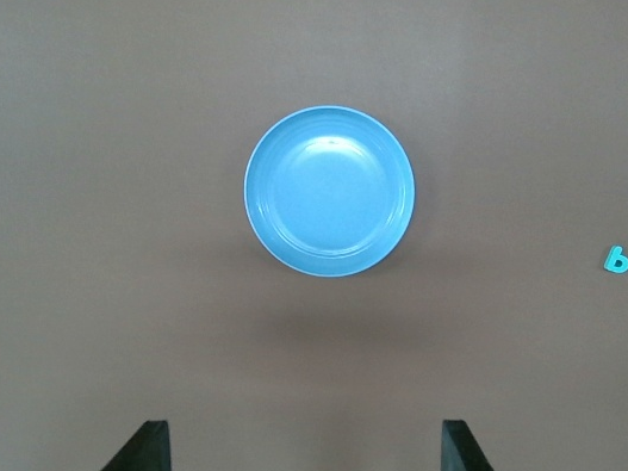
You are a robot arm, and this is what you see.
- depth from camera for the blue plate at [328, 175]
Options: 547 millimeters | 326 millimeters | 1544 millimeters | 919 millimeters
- 547 millimeters
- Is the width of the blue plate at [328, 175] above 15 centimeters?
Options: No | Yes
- Yes
